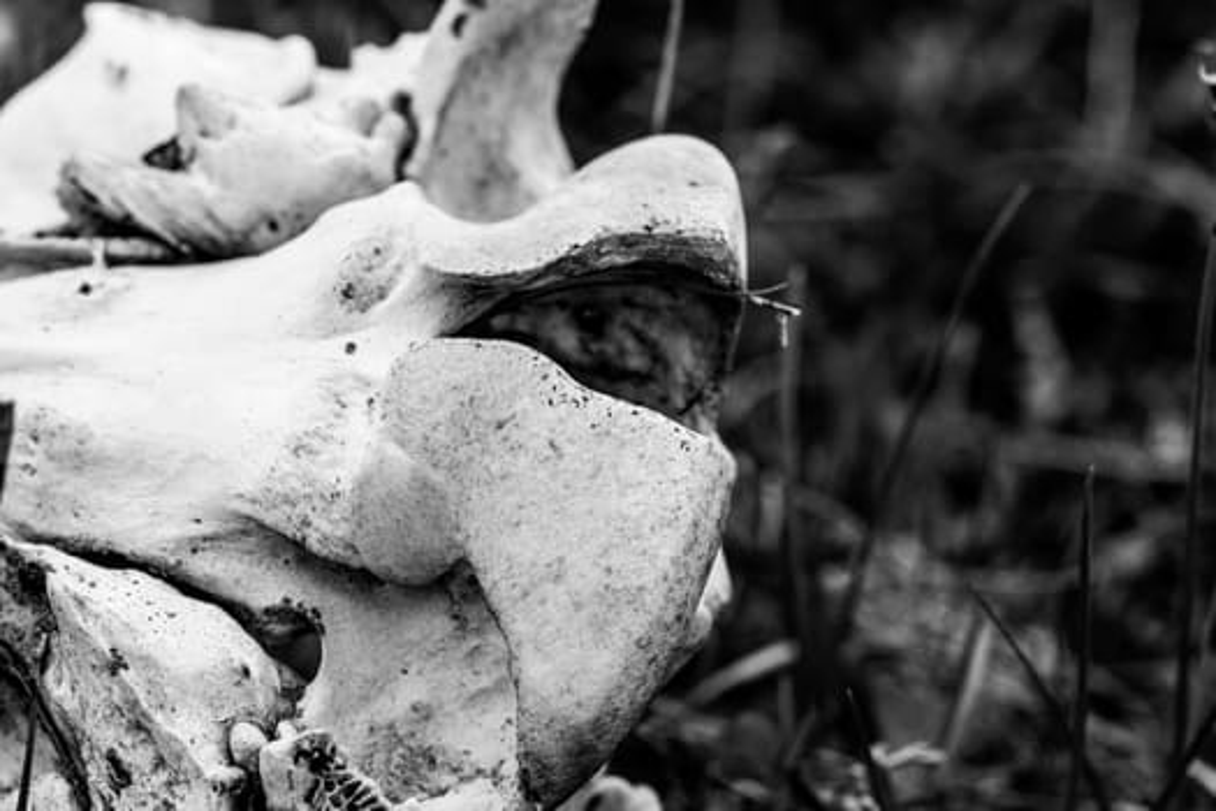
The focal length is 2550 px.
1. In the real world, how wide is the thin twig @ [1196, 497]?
Maybe 3 millimetres.
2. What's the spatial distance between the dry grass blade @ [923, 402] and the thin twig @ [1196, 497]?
That's roughly 119 millimetres.
